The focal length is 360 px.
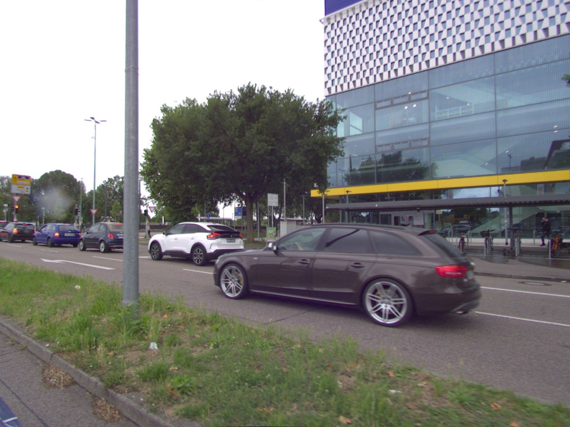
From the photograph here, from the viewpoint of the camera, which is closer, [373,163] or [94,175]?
[94,175]

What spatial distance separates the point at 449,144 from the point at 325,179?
50.4 ft

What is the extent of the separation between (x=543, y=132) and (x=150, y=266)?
101 ft

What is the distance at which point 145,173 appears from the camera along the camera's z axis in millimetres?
42061

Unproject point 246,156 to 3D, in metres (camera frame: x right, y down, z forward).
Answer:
(-2.34, -3.33, 21.09)

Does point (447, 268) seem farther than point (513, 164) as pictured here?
No

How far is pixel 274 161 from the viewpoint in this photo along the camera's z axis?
22081 millimetres

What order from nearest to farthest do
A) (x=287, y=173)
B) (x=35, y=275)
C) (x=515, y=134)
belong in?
(x=35, y=275)
(x=287, y=173)
(x=515, y=134)

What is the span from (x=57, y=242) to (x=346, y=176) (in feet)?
134

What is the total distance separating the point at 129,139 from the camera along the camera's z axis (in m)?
4.30

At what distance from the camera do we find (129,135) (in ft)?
14.1

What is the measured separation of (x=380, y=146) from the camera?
35907mm

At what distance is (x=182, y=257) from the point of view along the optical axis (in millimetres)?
12629

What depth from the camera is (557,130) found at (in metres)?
28.2

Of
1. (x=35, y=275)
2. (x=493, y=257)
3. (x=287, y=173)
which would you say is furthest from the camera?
(x=287, y=173)

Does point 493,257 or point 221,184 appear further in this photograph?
point 221,184

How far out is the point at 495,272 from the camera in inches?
170

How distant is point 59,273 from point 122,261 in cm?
409

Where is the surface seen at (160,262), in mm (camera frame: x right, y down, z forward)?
(-4689, 1794, 13098)

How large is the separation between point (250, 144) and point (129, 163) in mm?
17062

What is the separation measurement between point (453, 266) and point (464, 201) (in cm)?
1407

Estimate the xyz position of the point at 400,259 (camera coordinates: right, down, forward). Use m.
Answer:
(1.51, 0.60, 4.81)

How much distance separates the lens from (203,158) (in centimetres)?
2269
